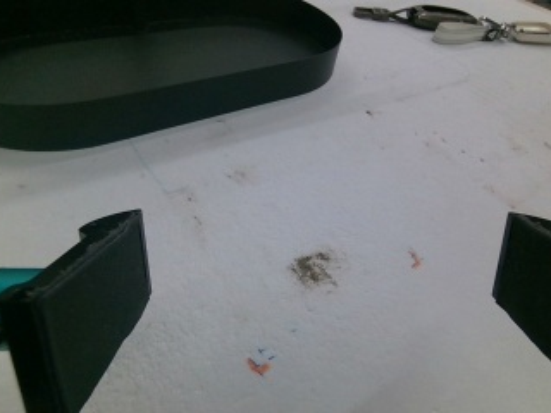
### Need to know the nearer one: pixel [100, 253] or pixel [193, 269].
Pixel [100, 253]

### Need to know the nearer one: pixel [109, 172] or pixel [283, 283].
Pixel [283, 283]

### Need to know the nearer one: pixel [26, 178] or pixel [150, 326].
Pixel [150, 326]

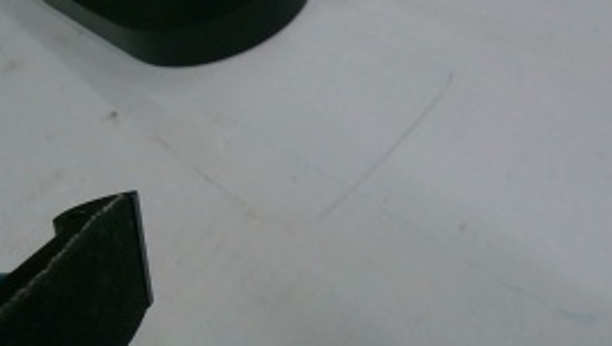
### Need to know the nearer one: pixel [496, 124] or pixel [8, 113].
Pixel [496, 124]

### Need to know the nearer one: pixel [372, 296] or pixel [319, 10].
Pixel [372, 296]

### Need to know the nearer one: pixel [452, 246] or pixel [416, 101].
Pixel [452, 246]

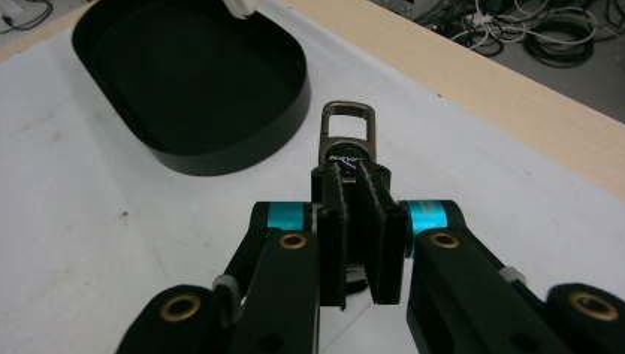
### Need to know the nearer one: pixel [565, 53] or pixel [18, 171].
Pixel [18, 171]

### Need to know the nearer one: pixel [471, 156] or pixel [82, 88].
Pixel [471, 156]

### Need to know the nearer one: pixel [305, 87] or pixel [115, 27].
Pixel [305, 87]

